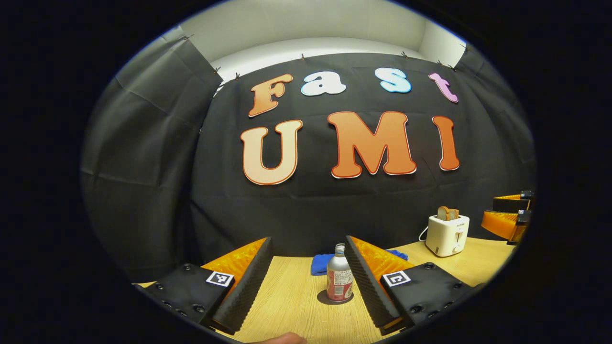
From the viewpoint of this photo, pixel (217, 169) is 658 mm away.
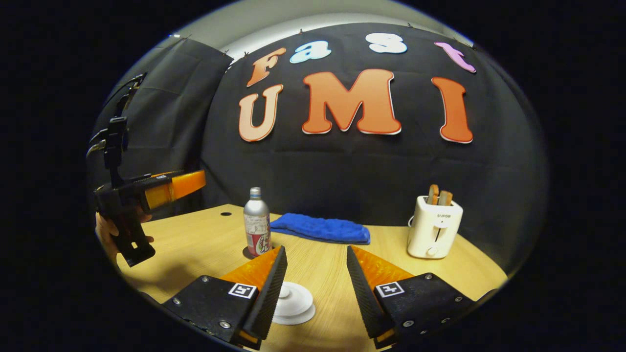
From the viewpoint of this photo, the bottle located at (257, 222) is 328 mm away.
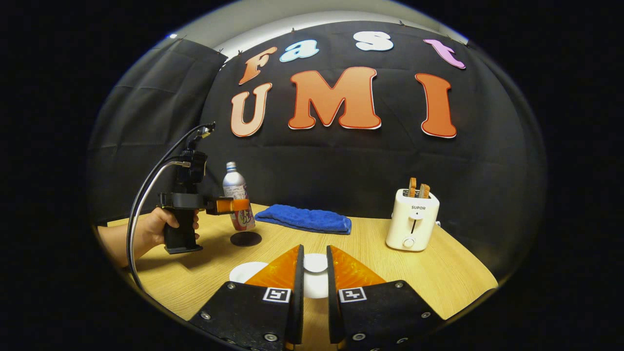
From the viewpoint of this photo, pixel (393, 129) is 458 mm away.
